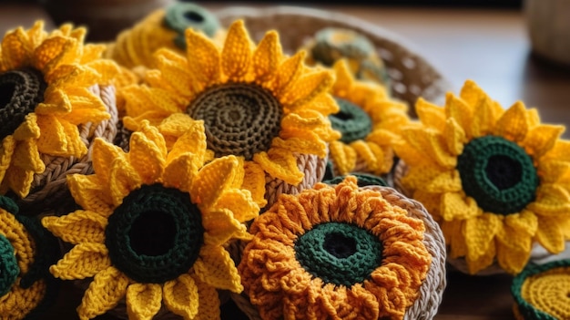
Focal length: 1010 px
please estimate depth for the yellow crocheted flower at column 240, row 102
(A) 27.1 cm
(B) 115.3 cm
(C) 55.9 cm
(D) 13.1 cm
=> (C) 55.9 cm
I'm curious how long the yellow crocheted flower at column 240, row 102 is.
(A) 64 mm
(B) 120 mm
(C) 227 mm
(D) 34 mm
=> (B) 120 mm
